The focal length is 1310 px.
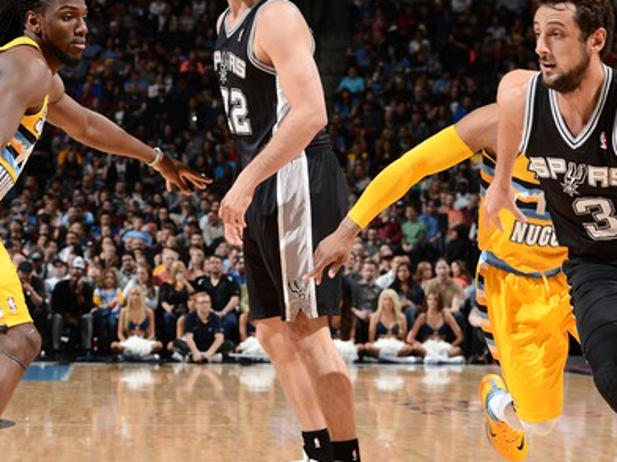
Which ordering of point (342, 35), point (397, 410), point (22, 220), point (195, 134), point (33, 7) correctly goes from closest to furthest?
point (33, 7), point (397, 410), point (22, 220), point (195, 134), point (342, 35)

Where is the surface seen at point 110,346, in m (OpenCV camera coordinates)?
(-2.14, 1.26, 14.37)

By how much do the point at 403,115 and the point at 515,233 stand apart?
1563 cm

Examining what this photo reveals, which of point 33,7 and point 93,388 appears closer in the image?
point 33,7

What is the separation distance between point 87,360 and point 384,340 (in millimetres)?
3164

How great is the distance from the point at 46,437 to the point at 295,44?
3.23m

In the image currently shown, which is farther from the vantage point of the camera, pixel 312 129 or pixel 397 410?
pixel 397 410

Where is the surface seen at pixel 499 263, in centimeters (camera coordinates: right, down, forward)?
(77, 13, 525)

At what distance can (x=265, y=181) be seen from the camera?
195 inches

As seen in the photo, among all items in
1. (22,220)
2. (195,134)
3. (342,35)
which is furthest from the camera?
(342,35)

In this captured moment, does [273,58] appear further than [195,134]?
No

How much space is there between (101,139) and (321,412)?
4.55 ft

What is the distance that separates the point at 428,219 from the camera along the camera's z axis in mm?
17405

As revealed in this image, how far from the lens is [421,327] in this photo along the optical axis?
14316 mm

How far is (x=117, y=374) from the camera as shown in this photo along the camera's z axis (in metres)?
12.1

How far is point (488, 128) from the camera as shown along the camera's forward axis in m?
4.94

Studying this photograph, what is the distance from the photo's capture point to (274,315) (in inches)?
200

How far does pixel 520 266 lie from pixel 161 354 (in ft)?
31.1

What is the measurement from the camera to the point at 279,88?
4903 mm

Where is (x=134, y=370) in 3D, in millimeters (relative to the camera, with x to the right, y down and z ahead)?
(-1676, 1345, 12753)

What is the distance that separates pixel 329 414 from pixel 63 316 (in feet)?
32.4

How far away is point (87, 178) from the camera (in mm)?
19525

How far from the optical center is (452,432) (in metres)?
7.63
